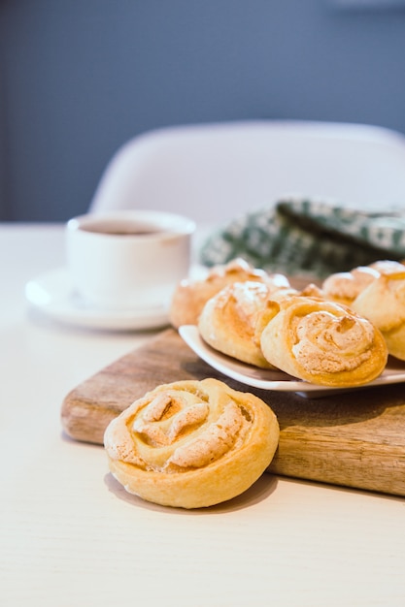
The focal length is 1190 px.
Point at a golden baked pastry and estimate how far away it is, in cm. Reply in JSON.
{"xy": [191, 444], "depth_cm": 60.1}
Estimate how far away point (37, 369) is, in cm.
76.8
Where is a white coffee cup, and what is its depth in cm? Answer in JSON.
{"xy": [128, 257], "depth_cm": 85.5}
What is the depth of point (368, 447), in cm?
62.9
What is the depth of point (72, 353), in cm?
80.0
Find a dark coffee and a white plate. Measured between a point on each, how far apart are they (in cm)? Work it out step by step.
Dark coffee: pixel (121, 228), depth ≈ 91.9 cm
White plate: pixel (80, 312), depth ≈ 83.5 cm
Offset in the image plane ≈ 6.9 cm
Depth offset = 91.9 - 83.5 = 8.4 cm
Distance = sqrt(offset in the image plane^2 + depth offset^2) = sqrt(6.9^2 + 8.4^2) = 10.9 cm
